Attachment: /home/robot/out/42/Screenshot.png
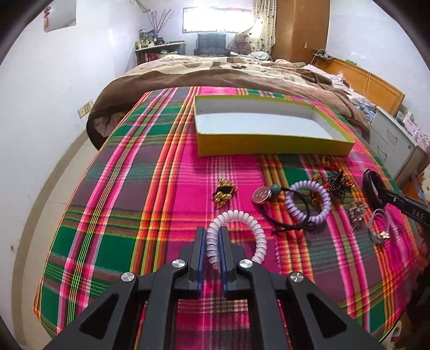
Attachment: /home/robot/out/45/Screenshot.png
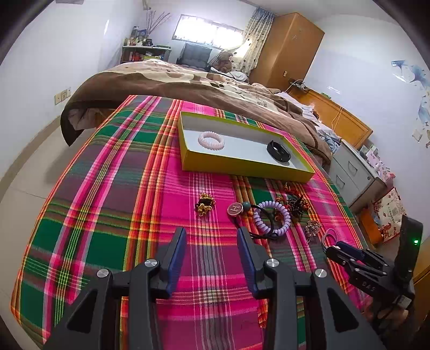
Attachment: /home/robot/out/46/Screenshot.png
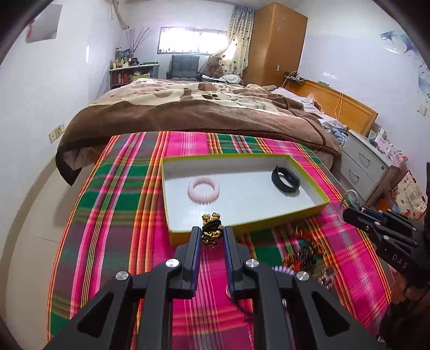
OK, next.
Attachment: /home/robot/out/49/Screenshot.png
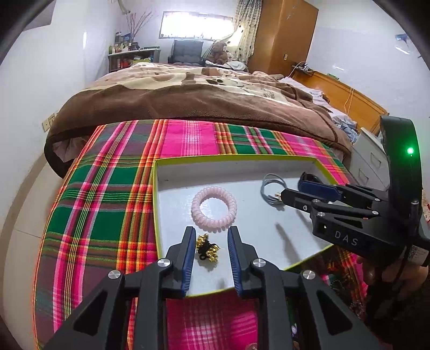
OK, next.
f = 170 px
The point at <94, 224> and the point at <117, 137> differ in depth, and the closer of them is the point at <94, 224>.
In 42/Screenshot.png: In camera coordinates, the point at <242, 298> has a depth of 66 millimeters.
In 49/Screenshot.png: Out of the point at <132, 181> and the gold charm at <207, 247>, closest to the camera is the gold charm at <207, 247>.
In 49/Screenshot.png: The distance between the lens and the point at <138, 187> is 195 millimeters.
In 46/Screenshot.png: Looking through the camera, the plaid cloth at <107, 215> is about 205 millimeters away.
